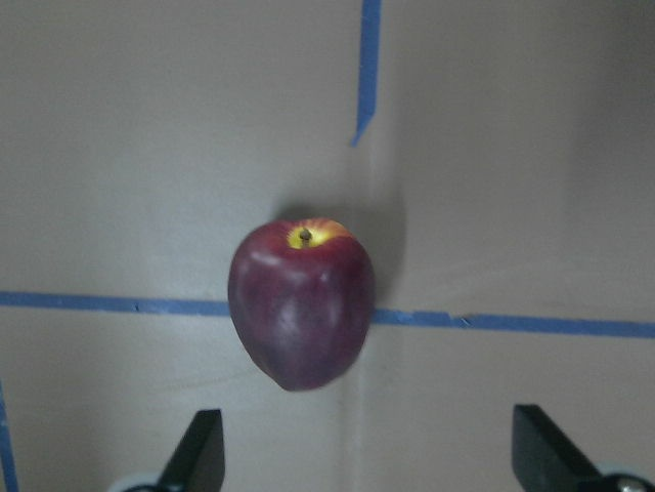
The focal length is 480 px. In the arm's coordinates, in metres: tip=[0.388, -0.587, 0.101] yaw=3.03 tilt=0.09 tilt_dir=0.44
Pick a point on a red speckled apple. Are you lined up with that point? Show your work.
Red speckled apple: pixel (301, 286)
Going straight down, the gripper lands at: (365, 338)
Gap right in the image ≈ -0.030 m
Gap up in the image ≈ 0.030 m
Image right, in the arm's axes = (cos(yaw), sin(yaw)) = (cos(3.03), sin(3.03)) = (-0.994, 0.111)
Image up, in the arm's axes = (-sin(yaw), cos(yaw)) = (-0.111, -0.994)
Move = gap right * image right + gap up * image up = -0.030 * (-0.994, 0.111) + 0.030 * (-0.111, -0.994) = (0.026, -0.033) m
Goal = tip + move = (0.388, -0.587) + (0.026, -0.033) = (0.414, -0.620) m
Length of the move = sqrt(0.026^2 + (-0.033)^2) = 0.042 m
Lined up (within 0.02 m)? 0.042 >= 0.02, so no
